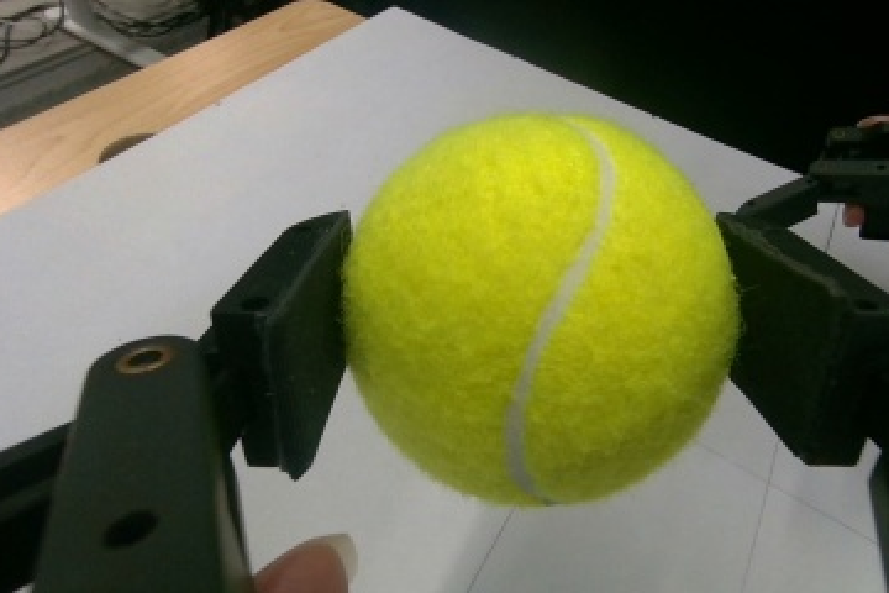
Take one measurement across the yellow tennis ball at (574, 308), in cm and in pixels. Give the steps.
Physical size: about 6.8 cm
Endpoints: (346, 308), (737, 308)
Size in pixels = 737 - 346 = 391 px
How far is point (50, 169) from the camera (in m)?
0.335
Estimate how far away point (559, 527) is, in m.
0.217
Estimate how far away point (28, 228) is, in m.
0.274
